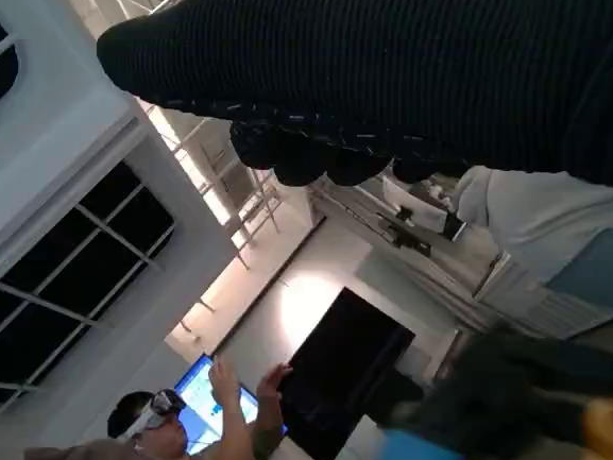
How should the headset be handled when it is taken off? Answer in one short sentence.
Hold it by its frame and avoid touching the lenses.

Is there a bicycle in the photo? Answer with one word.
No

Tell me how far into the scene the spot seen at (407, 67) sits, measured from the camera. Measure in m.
0.060 m.

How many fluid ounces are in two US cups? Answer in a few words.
16 fluid ounces

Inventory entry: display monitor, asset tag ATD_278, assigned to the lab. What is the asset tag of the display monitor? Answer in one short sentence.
The display monitor's asset tag is ATD_278.

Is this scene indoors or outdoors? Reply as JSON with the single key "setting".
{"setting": "indoors"}

